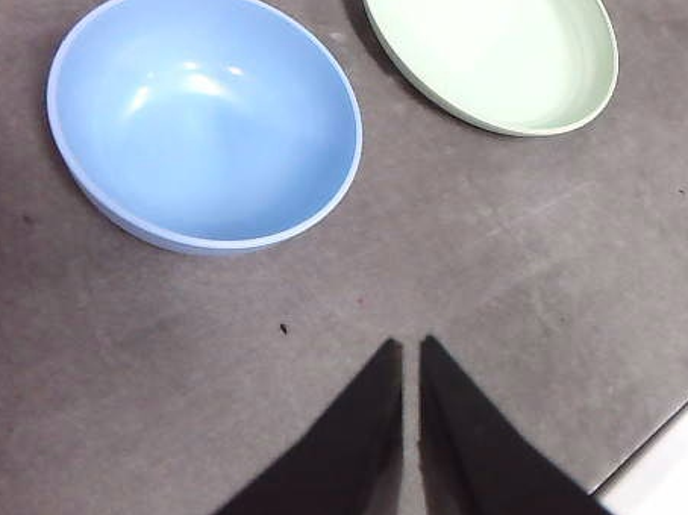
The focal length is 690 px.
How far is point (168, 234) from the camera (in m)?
0.275
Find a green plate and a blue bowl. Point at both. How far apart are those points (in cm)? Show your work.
Green plate: pixel (481, 9), depth ≈ 49.1 cm
Blue bowl: pixel (205, 117), depth ≈ 35.3 cm
Difference across the image ≈ 18.0 cm
Depth difference = 49.1 − 35.3 = 13.8 cm
Distance = √(difference across the image² + depth difference²) = √(18.0² + 13.8²) = 22.7 cm
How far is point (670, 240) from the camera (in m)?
0.478
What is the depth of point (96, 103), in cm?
31.4
